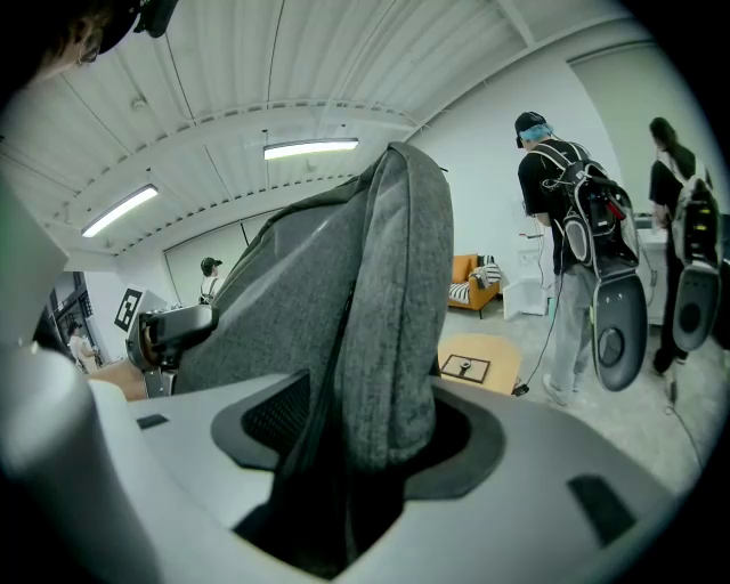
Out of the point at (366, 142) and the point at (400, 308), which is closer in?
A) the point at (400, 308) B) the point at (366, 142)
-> A) the point at (400, 308)
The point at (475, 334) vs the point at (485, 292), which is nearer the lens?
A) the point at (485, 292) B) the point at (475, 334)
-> B) the point at (475, 334)
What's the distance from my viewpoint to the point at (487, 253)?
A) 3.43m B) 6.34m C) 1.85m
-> C) 1.85m
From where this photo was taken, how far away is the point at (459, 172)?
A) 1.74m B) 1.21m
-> A) 1.74m
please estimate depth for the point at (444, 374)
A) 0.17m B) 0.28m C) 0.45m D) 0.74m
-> D) 0.74m
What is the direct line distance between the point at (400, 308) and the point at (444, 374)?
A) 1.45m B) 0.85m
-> B) 0.85m
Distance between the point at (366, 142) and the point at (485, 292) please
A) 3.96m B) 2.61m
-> B) 2.61m
